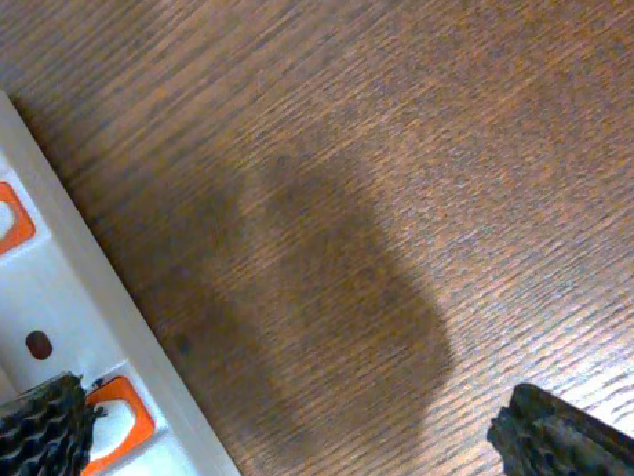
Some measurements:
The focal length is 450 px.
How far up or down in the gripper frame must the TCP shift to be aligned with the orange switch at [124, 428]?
Down by 1.1 centimetres

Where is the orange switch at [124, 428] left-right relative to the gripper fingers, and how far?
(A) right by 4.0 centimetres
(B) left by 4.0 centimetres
B

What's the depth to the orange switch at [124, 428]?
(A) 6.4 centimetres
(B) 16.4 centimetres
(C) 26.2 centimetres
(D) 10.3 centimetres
D

